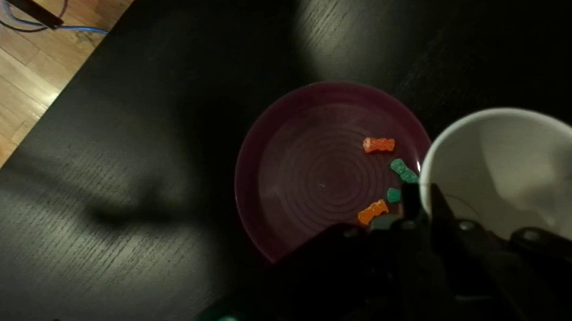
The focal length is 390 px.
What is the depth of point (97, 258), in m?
0.361
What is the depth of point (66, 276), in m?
0.359
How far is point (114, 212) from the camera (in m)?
0.366
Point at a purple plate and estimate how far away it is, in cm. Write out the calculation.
Pixel: (309, 179)
Endpoints: (243, 223), (393, 98)
Apparent span = sqrt((393 - 243)^2 + (223 - 98)^2) = 195 px
True span: about 18.1 cm
Depth = focal length * true span / apparent span = 390 * 18.1 / 195 = 36.2 cm
